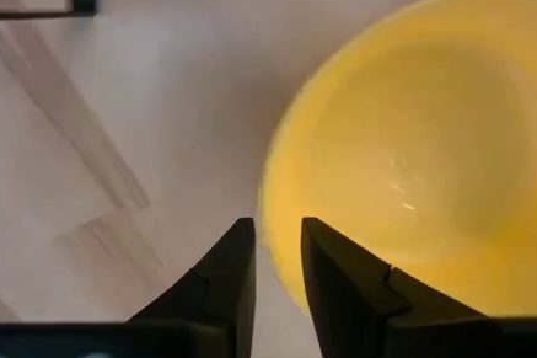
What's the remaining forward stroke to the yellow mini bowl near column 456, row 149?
about 2 inches
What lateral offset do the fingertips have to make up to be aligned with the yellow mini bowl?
right 3 inches
